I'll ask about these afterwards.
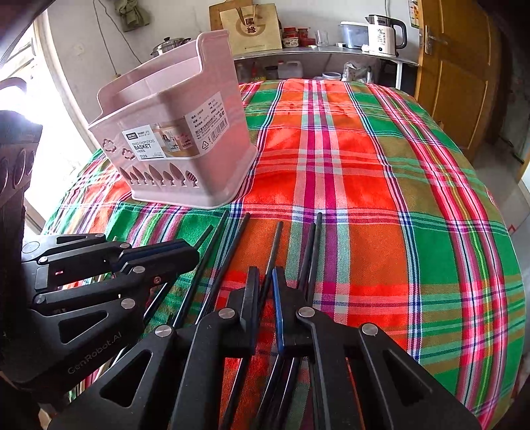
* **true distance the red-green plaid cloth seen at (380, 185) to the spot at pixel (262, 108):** 226 millimetres
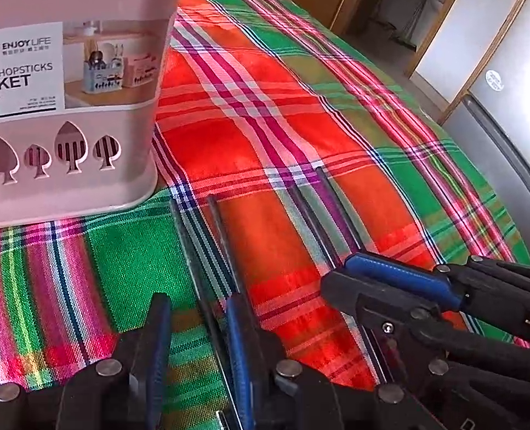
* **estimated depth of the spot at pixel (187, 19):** 275 millimetres
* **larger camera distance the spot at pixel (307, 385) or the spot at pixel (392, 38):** the spot at pixel (392, 38)
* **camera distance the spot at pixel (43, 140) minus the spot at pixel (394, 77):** -2285 millimetres
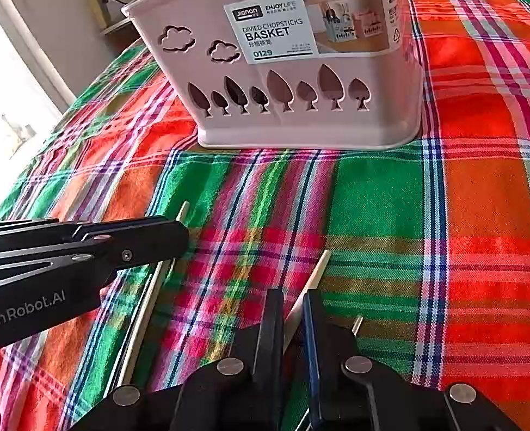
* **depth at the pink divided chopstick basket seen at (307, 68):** 147 millimetres
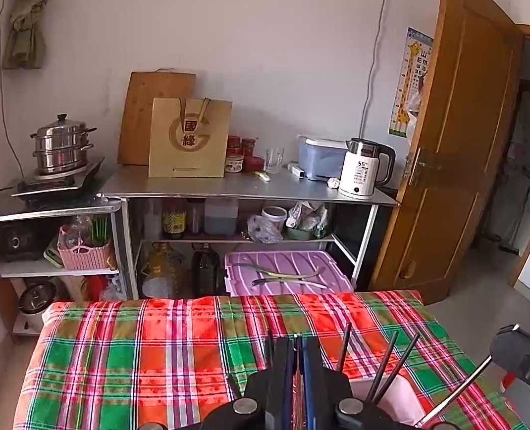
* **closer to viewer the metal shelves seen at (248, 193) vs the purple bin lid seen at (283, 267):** the metal shelves
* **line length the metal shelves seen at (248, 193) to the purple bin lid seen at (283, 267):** 444 millimetres
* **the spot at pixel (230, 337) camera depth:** 463 millimetres
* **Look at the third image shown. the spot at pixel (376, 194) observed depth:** 147 millimetres
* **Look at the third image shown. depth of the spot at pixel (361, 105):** 155 millimetres
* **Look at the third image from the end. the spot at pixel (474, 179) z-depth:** 276 millimetres
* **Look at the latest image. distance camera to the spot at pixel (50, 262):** 1009 millimetres
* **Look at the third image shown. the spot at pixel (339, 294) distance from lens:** 125 millimetres
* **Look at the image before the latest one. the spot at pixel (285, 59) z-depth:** 147 millimetres
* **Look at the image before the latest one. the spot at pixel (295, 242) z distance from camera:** 147 millimetres
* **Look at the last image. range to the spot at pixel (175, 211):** 1376 millimetres
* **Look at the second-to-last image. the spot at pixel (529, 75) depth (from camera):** 155 millimetres
